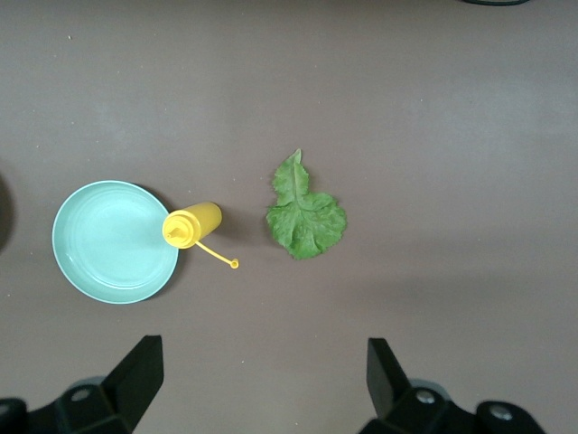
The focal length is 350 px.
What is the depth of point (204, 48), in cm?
52.7
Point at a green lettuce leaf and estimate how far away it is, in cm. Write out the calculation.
Pixel: (308, 221)
Edge pixels: (274, 176), (326, 248)
Span in the image = sqrt((326 - 274)^2 + (248 - 176)^2) = 89 px
Real span ≈ 14.3 cm
Depth = focal length * real span / span in the image = 350 * 14.3 / 89 = 56.2 cm
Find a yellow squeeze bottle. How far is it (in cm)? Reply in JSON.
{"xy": [185, 226], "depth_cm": 41.2}
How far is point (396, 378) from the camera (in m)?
0.115
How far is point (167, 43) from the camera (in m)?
0.526
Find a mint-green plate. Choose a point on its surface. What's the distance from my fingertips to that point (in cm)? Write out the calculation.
Where the fingertips would meet: at (268, 345), depth ≈ 16.4 cm
Mint-green plate: at (113, 253), depth ≈ 56.6 cm
Ahead = object depth - fingertip depth = 56.6 - 16.4 = 40.2 cm
Right of the fingertips ≈ -27.9 cm
Down from the fingertips ≈ -0.3 cm
Straight-line distance = sqrt(ahead^2 + right^2 + down^2) = sqrt(40.2^2 + (-27.9)^2 + (-0.3)^2) = 48.9 cm
